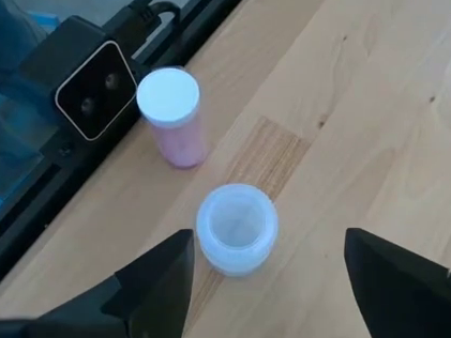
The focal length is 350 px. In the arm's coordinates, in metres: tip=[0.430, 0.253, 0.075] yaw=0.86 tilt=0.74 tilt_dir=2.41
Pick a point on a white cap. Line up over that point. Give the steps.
White cap: pixel (237, 221)
Going straight down, the gripper lands at: (266, 265)
Offset right in the image ≈ -0.012 m
Offset up in the image ≈ 0.015 m
Image right, in the arm's axes = (cos(yaw), sin(yaw)) = (cos(0.86), sin(0.86)) = (0.652, 0.758)
Image up, in the arm's axes = (-sin(yaw), cos(yaw)) = (-0.758, 0.652)
Move = offset right × image right + offset up × image up = -0.012 × (0.652, 0.758) + 0.015 × (-0.758, 0.652) = (-0.019, 0.001) m
New position = tip + move = (0.430, 0.253) + (-0.019, 0.001) = (0.411, 0.254) m
Distance to move = √((-0.019)² + 0.001²) = 0.019 m
Already lined up (within 0.02 m)? 0.019 < 0.02, so yes
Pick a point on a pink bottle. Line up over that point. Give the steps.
Pink bottle: pixel (168, 94)
Going straight down, the gripper lands at: (266, 265)
Offset right in the image ≈ -0.041 m
Offset up in the image ≈ 0.069 m
Image right, in the arm's axes = (cos(yaw), sin(yaw)) = (cos(0.86), sin(0.86)) = (0.652, 0.758)
Image up, in the arm's axes = (-sin(yaw), cos(yaw)) = (-0.758, 0.652)
Move = offset right × image right + offset up × image up = -0.041 × (0.652, 0.758) + 0.069 × (-0.758, 0.652) = (-0.079, 0.014) m
New position = tip + move = (0.430, 0.253) + (-0.079, 0.014) = (0.351, 0.267) m
Distance to move = √((-0.079)² + 0.014²) = 0.080 m
Already lined up (within 0.02 m)? 0.080 ≥ 0.02, so no
